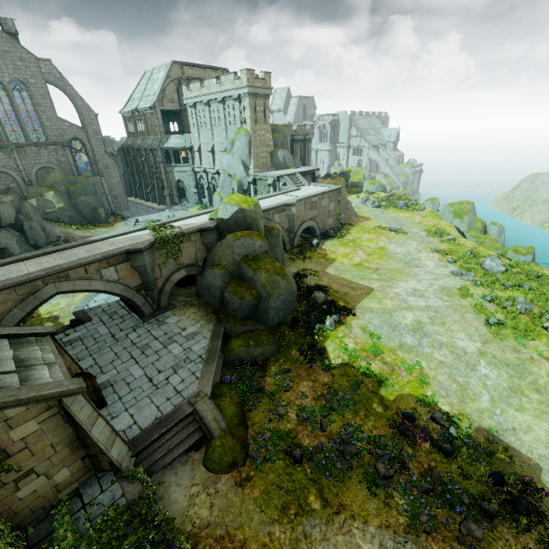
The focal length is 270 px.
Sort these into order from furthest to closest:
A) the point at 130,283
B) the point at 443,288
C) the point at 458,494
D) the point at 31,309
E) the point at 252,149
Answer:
the point at 252,149
the point at 443,288
the point at 130,283
the point at 31,309
the point at 458,494

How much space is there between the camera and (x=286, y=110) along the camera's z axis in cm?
7556

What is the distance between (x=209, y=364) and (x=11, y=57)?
148 feet

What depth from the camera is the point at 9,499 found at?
26.8 feet

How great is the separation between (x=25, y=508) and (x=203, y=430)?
5858 mm

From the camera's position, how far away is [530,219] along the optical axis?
5419 centimetres

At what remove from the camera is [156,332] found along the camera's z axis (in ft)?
56.3

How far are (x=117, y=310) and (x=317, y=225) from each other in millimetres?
20879

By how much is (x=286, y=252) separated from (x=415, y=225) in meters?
17.5

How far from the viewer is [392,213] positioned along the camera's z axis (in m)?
37.8

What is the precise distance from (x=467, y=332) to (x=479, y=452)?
23.0ft

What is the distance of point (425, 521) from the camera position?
9.23m

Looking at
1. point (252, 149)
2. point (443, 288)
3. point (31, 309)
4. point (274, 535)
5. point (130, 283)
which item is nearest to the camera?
point (274, 535)

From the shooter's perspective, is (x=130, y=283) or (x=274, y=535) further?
(x=130, y=283)

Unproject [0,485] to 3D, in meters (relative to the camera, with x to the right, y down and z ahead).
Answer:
(-7.86, 6.07, 7.88)

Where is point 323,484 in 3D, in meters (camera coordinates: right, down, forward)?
(1.87, 7.97, 10.43)

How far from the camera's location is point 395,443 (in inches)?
457

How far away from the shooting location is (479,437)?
38.9 ft

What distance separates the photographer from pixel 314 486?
10.4 metres

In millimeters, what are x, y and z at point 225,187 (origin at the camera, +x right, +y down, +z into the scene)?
(-6441, -11369, 35844)

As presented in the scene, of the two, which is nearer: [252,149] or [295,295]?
[295,295]

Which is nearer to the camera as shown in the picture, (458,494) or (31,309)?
(458,494)

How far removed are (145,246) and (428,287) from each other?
65.0ft
